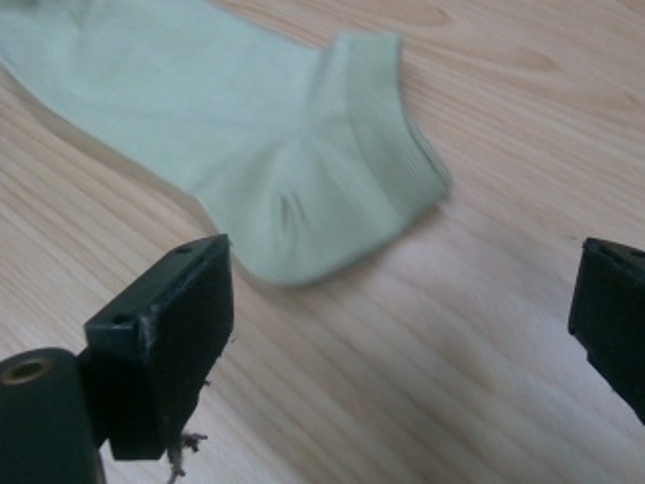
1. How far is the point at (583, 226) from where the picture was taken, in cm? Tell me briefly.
From the viewpoint of this photo, the point at (583, 226) is 14.1 cm away.
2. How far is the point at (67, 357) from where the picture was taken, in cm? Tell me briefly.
From the viewpoint of this photo, the point at (67, 357) is 6.6 cm away.
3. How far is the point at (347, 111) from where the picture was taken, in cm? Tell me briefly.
From the viewpoint of this photo, the point at (347, 111) is 16.8 cm away.
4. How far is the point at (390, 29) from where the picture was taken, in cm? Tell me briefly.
From the viewpoint of this photo, the point at (390, 29) is 18.7 cm away.
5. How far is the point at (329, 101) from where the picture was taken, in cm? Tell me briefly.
From the viewpoint of this photo, the point at (329, 101) is 17.0 cm away.
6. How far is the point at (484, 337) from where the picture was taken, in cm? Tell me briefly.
From the viewpoint of this photo, the point at (484, 337) is 13.0 cm away.
